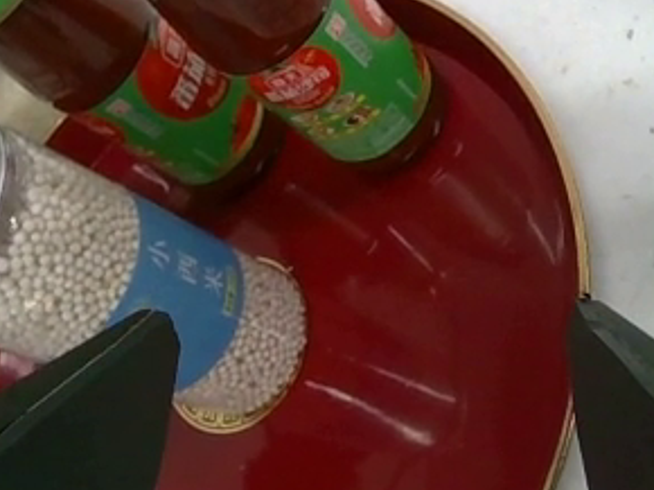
Using depth, how far is the spot at pixel column 456, row 136 from the silver-lidded bead jar seen at column 57, row 249?
(a) 460 millimetres
(b) 266 millimetres
(c) 89 millimetres
(d) 154 millimetres
d
Less than 700 millimetres from the camera: is that where the spot at pixel column 357, row 57 is?
(a) No
(b) Yes
b
Please verify whether the lens is less than 200 millimetres from the silver-lidded bead jar seen at column 57, row 249.
(a) No
(b) Yes
a
how far away is the spot at pixel column 458, row 328 from the camera in this shot
(a) 301 millimetres
(b) 140 millimetres
(c) 647 millimetres
a
hey which is further back, the spot at pixel column 544, row 375 or the spot at pixel column 429, row 206
(a) the spot at pixel column 429, row 206
(b) the spot at pixel column 544, row 375
a
At what distance from the camera does the spot at pixel column 253, row 364 appear?
(a) 506 millimetres
(b) 190 millimetres
(c) 310 millimetres
c
ok so the spot at pixel column 580, row 405 and the spot at pixel column 456, row 136, which one is further away from the camera in this shot
(a) the spot at pixel column 580, row 405
(b) the spot at pixel column 456, row 136
b
What is the direct line distance between the spot at pixel column 253, row 364 and the spot at pixel column 544, row 375?
(a) 49 millimetres
(b) 99 millimetres
b
